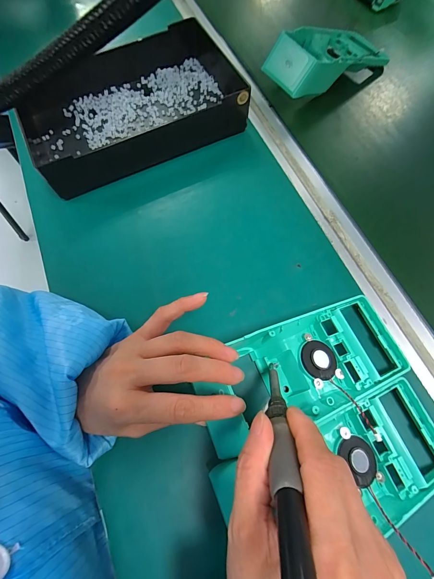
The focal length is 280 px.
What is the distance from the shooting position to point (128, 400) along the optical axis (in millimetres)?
186

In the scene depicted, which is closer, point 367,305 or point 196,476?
point 196,476

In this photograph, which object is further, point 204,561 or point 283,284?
point 283,284

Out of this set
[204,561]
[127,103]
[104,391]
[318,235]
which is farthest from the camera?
[127,103]

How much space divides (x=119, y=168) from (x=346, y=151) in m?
0.337

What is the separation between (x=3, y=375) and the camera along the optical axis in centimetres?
21.3

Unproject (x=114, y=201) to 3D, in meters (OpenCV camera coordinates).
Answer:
(-0.124, -0.105, 0.343)

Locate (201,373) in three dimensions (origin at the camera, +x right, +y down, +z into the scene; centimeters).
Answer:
(-1.0, 5.7, 19.4)

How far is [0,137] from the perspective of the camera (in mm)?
741

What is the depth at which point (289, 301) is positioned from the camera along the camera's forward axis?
29.1 cm

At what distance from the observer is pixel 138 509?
0.777ft

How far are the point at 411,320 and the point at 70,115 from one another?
1.617 feet

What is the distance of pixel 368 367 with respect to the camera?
0.252m

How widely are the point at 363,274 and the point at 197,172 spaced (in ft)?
0.759

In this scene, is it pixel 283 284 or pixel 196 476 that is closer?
pixel 196 476

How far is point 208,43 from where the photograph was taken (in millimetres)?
402

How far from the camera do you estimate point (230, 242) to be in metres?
0.319

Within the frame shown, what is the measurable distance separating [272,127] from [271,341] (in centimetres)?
29.2

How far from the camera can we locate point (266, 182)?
13.76 inches

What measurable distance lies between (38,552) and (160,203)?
0.312 metres

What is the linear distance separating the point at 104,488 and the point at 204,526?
0.293 ft

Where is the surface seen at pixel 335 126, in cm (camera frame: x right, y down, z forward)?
(16.4, -22.6, 39.3)

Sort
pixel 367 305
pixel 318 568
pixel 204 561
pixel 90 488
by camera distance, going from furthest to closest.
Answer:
pixel 367 305, pixel 90 488, pixel 204 561, pixel 318 568
